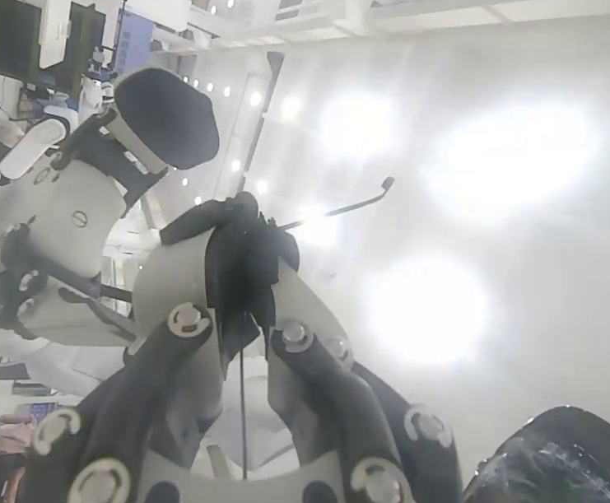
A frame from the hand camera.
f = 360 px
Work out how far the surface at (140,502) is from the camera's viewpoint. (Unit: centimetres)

5.6 cm

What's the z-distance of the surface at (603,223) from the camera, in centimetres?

379.5 cm

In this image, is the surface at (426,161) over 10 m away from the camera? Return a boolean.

false

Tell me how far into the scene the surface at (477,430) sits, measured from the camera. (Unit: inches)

165.7 in

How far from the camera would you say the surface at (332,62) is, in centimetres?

622.9 cm

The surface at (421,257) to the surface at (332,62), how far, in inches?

146.0 in

